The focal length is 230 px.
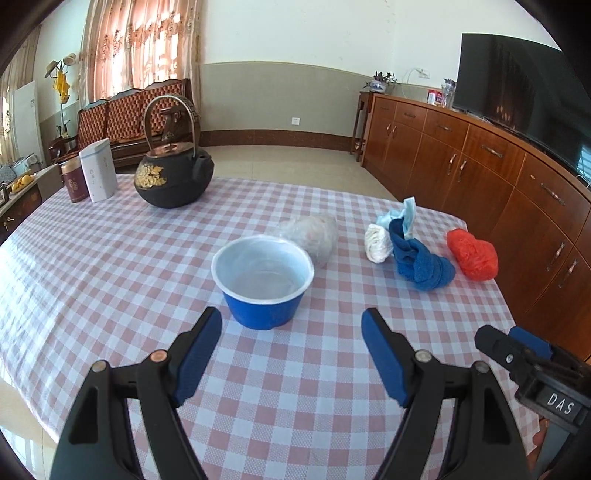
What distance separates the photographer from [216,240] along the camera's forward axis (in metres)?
0.291

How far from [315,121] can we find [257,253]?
8.157ft

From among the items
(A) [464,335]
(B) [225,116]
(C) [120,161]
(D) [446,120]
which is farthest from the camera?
(B) [225,116]

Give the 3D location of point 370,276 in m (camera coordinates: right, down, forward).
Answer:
(0.098, 0.030, 0.257)

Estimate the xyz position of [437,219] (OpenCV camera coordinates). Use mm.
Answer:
(309, -67, 391)

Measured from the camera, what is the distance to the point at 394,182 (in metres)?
1.529

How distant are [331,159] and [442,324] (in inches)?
86.72

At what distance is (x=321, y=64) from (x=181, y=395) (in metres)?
2.689

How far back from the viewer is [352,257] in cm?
28.1

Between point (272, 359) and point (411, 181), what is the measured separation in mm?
1541

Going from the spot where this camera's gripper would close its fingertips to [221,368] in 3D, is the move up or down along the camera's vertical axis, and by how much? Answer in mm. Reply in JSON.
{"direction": "down", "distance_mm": 62}

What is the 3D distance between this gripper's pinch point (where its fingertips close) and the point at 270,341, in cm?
7.4

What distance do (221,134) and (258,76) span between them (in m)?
0.770

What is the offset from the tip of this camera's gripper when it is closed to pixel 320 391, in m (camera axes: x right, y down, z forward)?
(0.026, 0.077, 0.023)

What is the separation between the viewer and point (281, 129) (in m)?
2.250

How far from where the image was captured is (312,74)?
1.836 metres

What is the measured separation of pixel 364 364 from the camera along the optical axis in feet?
0.564

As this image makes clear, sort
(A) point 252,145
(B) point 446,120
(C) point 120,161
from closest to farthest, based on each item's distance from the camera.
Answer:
1. (B) point 446,120
2. (C) point 120,161
3. (A) point 252,145

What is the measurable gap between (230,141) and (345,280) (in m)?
2.482

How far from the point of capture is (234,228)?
0.316m

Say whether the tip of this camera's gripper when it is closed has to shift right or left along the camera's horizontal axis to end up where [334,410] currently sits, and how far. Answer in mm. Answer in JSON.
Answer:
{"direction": "right", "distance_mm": 36}

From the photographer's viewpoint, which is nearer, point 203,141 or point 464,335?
point 464,335

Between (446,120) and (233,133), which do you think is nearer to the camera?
(446,120)

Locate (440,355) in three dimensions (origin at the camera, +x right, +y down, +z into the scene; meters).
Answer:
(0.153, 0.105, 0.173)

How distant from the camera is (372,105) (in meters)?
1.659

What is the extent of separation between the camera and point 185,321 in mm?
194

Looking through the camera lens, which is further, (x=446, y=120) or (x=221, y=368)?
(x=446, y=120)
